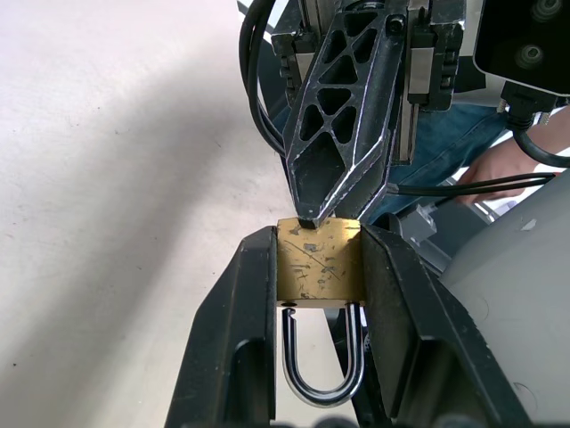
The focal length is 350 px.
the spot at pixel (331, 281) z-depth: 8.8 centimetres
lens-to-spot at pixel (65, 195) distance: 18.9 centimetres
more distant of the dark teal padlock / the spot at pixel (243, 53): Can't see any dark teal padlock
